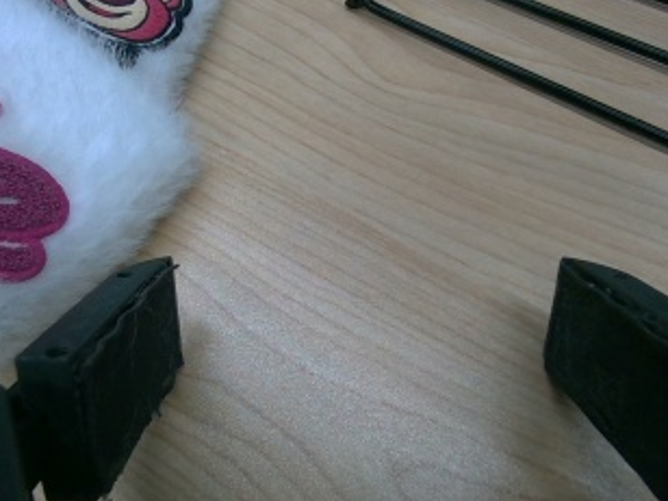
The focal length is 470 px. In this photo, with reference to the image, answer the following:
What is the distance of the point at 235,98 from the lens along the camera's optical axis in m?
0.14

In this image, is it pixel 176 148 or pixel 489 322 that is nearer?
pixel 489 322

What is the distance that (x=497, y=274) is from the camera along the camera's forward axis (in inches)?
4.42

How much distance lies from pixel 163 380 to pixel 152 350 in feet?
0.04

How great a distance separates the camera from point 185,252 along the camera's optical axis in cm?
11.4

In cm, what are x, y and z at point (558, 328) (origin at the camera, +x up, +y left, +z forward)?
(-1.4, -4.0, 8.5)

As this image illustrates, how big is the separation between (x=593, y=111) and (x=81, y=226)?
0.14 m

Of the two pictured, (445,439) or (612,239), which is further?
(612,239)

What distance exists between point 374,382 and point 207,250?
0.05m

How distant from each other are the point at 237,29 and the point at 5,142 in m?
0.08

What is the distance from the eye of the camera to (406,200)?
122 mm

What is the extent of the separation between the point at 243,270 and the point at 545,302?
7.0 centimetres

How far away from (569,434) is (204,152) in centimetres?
11.0

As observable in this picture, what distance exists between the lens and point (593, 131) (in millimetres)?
134

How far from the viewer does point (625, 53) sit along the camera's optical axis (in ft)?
0.49

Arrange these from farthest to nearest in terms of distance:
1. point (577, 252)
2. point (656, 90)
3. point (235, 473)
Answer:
1. point (656, 90)
2. point (577, 252)
3. point (235, 473)

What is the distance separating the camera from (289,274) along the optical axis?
11.2cm

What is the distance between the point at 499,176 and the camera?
12.6 cm

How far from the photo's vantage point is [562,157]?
0.13m

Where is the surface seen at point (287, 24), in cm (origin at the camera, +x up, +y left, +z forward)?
(7.5, 1.6, 15.6)

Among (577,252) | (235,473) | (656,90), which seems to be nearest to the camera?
(235,473)

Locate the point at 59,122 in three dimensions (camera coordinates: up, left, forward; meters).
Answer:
(0.033, 0.071, 0.120)

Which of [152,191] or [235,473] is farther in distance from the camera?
[152,191]
